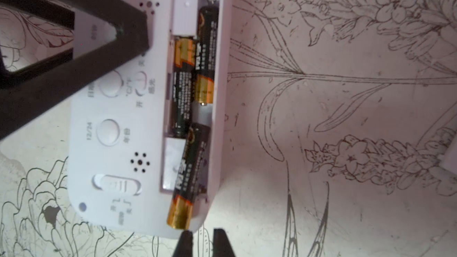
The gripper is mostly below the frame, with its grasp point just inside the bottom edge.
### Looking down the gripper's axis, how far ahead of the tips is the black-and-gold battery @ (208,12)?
Approximately 5.3 cm.

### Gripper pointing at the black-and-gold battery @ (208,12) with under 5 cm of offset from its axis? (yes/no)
no

